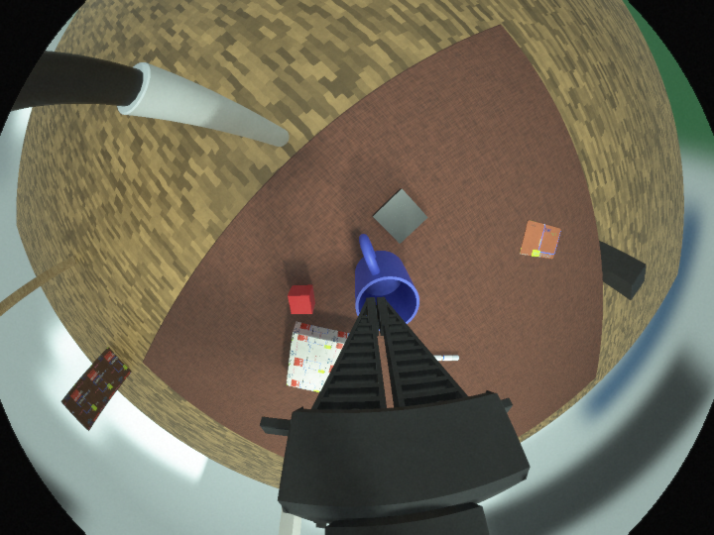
**So how far away from us is the box at (312, 355) in this picture?
A) 60.5 centimetres
B) 110.8 centimetres
C) 33.1 centimetres
D) 18.1 centimetres**
C

**So how far away from us is the surface at (516, 76) in this picture?
A) 11.3 centimetres
B) 19.9 centimetres**
B

**So how far away from us is the card at (539, 240) in this picture?
A) 18.1 centimetres
B) 47.5 centimetres
C) 29.3 centimetres**
C

**So how far away from us is the tile at (400, 215) in this picture?
A) 27.1 centimetres
B) 205.3 centimetres
C) 104.6 centimetres
D) 53.3 centimetres**
A

